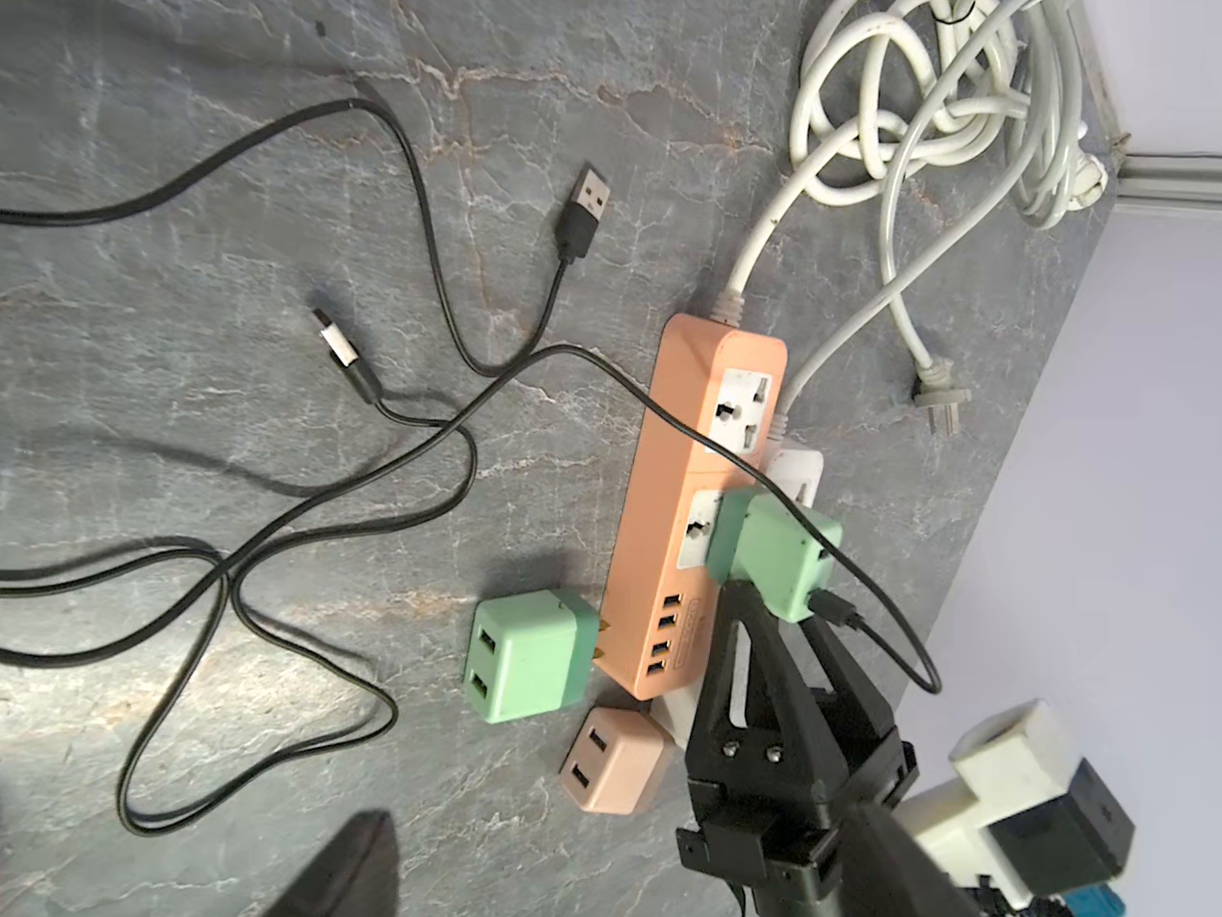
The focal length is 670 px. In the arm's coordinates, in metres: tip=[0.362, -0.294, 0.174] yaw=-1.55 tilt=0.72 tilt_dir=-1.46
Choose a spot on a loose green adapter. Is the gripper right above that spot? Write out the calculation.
Loose green adapter: at (532, 652)
Spot straight below the gripper: (267, 483)
Error right in the image ~ 0.072 m
Error up in the image ~ -0.079 m
Image right, in the arm's axes = (cos(yaw), sin(yaw)) = (cos(-1.55), sin(-1.55)) = (0.021, -1.000)
Image up, in the arm's axes = (-sin(yaw), cos(yaw)) = (1.000, 0.021)
Move = error right * image right + error up * image up = 0.072 * (0.021, -1.000) + (-0.079) * (1.000, 0.021) = (-0.077, -0.074) m
New position = tip + move = (0.362, -0.294) + (-0.077, -0.074) = (0.285, -0.368) m
Distance to move = sqrt((-0.077)**2 + (-0.074)**2) = 0.107 m
Lined up (within 0.02 m)? 0.107 >= 0.02, so no
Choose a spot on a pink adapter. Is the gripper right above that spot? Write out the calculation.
Pink adapter: at (613, 763)
Spot straight below the gripper: (267, 483)
Error right in the image ~ 0.115 m
Error up in the image ~ -0.161 m
Image right, in the arm's axes = (cos(yaw), sin(yaw)) = (cos(-1.55), sin(-1.55)) = (0.021, -1.000)
Image up, in the arm's axes = (-sin(yaw), cos(yaw)) = (1.000, 0.021)
Move = error right * image right + error up * image up = 0.115 * (0.021, -1.000) + (-0.161) * (1.000, 0.021) = (-0.159, -0.118) m
New position = tip + move = (0.362, -0.294) + (-0.159, -0.118) = (0.203, -0.412) m
Distance to move = sqrt((-0.159)**2 + (-0.118)**2) = 0.198 m
Lined up (within 0.02 m)? 0.198 >= 0.02, so no
